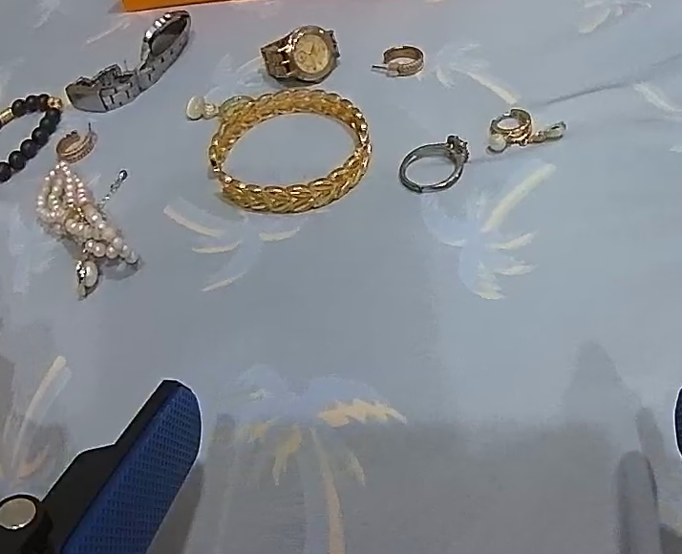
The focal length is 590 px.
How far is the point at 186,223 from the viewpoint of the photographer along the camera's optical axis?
7.67 inches

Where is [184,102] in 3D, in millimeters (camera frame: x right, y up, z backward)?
(-69, 73, -241)

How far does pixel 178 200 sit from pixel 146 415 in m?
0.114

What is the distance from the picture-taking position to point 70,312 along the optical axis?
0.178 meters

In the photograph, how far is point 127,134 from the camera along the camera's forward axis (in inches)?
9.23

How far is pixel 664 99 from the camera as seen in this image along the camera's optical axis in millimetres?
199

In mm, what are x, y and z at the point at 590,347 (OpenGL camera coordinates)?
(64, -19, -143)

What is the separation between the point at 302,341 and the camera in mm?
159

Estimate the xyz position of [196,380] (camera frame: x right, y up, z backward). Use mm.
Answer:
(-40, -28, -157)

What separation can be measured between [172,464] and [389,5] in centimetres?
24.3

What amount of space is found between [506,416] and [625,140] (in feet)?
0.371

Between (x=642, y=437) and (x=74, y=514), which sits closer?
(x=74, y=514)

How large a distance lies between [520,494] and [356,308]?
66mm

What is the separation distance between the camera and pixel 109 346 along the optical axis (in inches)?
6.61

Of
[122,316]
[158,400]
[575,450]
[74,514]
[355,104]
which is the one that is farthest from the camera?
[355,104]

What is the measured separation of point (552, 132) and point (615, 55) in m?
0.067

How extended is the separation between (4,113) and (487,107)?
23.5 centimetres

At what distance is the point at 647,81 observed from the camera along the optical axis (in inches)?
8.12

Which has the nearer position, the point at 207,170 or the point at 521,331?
the point at 521,331

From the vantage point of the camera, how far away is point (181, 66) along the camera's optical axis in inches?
10.35

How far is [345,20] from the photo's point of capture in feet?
0.877

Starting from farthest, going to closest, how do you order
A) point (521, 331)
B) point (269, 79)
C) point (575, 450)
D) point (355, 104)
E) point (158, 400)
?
point (269, 79) → point (355, 104) → point (521, 331) → point (575, 450) → point (158, 400)

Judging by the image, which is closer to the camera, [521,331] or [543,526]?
[543,526]
